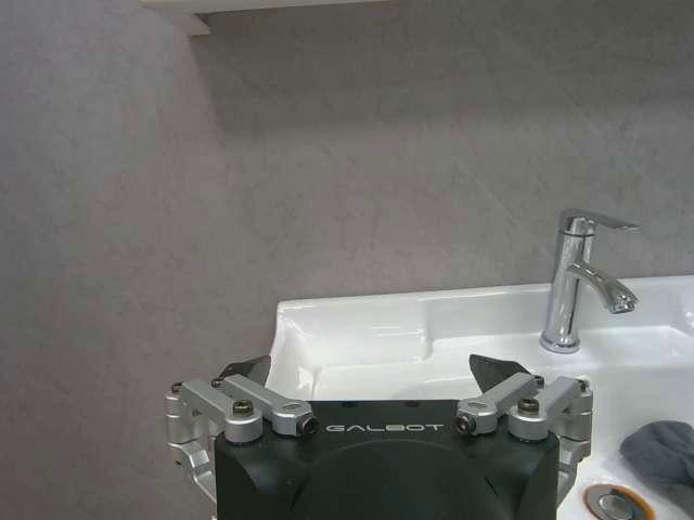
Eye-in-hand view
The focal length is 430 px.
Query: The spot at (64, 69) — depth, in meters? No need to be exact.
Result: approximately 0.54 meters
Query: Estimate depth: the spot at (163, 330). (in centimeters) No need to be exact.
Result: approximately 64 centimeters
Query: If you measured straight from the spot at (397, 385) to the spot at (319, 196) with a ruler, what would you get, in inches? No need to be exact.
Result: approximately 11 inches
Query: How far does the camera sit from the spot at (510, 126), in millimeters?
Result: approximately 562 millimeters
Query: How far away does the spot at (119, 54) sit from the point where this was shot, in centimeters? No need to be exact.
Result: approximately 53 centimeters
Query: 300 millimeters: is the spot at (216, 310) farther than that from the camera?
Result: yes
